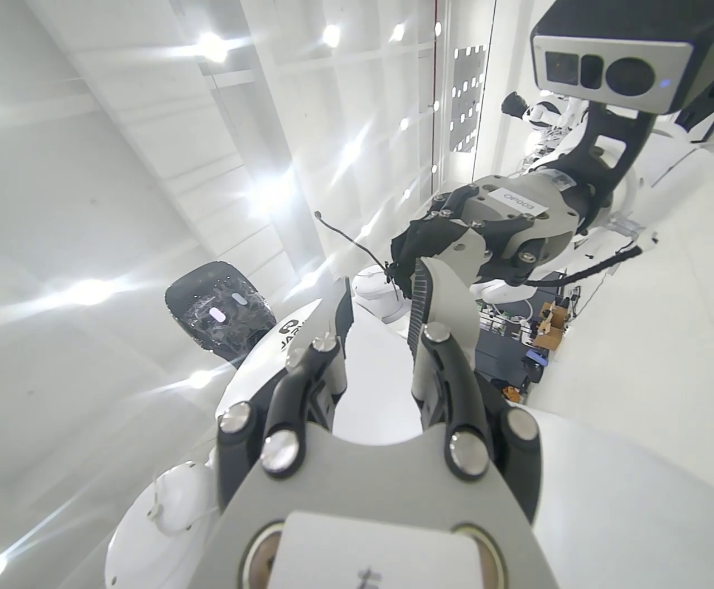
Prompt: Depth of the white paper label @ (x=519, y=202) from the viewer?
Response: about 6.4 inches

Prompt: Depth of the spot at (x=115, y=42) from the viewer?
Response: about 106.9 inches

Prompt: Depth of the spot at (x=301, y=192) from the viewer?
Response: about 183.8 inches

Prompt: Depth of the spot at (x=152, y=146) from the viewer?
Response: about 123.3 inches

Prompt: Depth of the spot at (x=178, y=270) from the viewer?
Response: about 141.2 inches

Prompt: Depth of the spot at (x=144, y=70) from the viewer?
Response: about 115.6 inches

